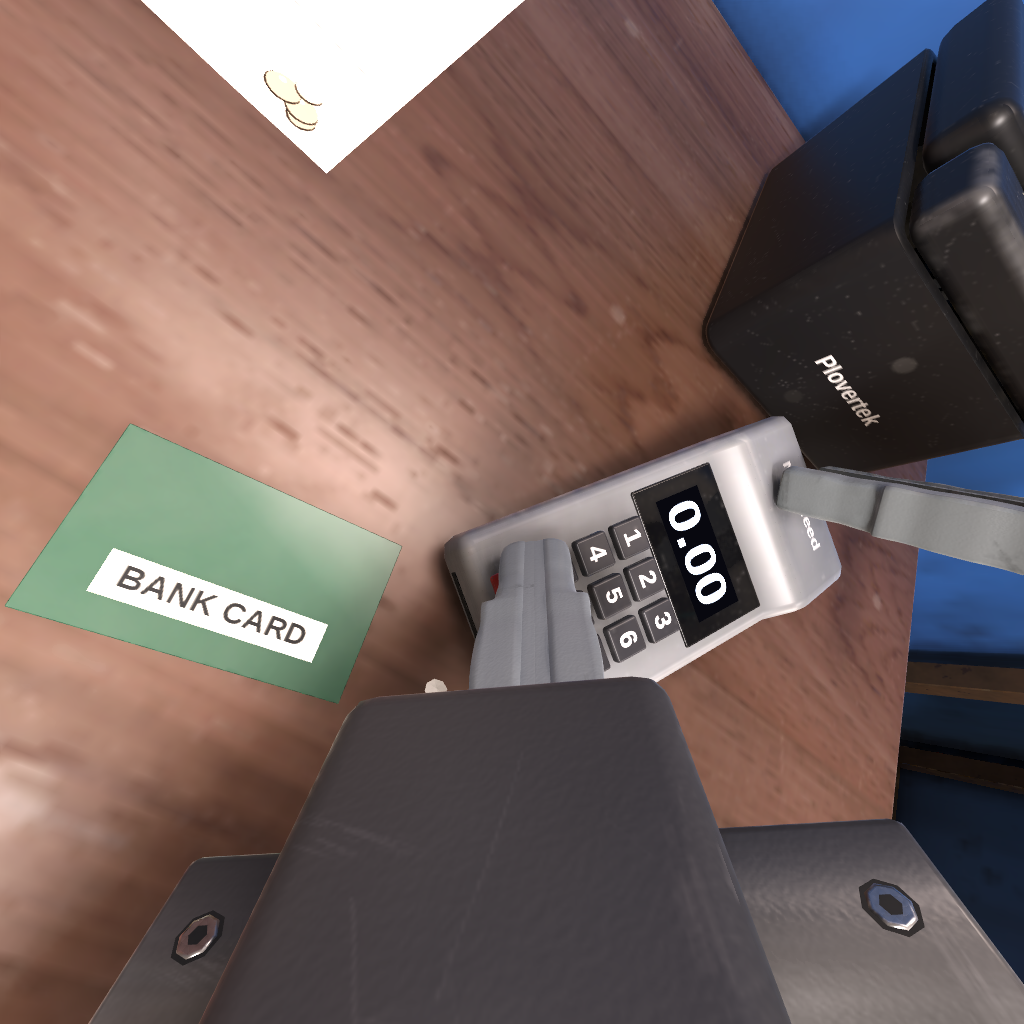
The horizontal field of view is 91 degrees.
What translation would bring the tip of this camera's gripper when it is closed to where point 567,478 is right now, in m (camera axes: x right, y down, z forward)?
(0.016, -0.032, 0.054)

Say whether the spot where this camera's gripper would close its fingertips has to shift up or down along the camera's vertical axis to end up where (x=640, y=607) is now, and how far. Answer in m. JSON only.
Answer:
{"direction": "down", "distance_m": 0.019}

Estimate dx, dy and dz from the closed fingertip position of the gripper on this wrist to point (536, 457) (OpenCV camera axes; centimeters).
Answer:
(0.2, -4.0, 4.7)

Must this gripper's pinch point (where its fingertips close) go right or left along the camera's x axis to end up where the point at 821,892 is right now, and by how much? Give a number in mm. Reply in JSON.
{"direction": "right", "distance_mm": 21}

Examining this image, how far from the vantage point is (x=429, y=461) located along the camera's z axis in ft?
0.619

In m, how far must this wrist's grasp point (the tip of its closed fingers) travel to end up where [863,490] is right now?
0.118

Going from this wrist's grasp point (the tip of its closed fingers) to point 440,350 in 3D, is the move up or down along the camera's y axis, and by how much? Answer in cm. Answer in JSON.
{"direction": "up", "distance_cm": 8.1}

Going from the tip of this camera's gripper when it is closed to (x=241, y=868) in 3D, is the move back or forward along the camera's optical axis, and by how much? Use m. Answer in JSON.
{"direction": "back", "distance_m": 0.110}

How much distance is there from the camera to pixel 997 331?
216 mm

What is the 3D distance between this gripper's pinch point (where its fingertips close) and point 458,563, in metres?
0.027

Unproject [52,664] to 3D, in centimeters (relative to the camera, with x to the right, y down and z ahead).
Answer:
(-11.4, 3.8, 12.6)

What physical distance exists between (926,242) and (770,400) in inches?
4.00

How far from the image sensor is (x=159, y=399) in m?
0.147

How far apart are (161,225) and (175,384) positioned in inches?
2.02

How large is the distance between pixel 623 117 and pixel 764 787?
0.372m

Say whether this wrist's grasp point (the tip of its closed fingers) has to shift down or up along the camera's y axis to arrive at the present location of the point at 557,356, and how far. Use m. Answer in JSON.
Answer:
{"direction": "up", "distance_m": 0.088}

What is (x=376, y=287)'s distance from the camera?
0.190m

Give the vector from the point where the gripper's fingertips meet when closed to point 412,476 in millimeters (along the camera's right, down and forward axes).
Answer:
(-44, -30, 16)

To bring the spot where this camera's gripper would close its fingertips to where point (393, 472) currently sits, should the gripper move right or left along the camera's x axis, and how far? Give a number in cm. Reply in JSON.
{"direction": "left", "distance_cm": 5.1}

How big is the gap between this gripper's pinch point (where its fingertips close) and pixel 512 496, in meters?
0.045
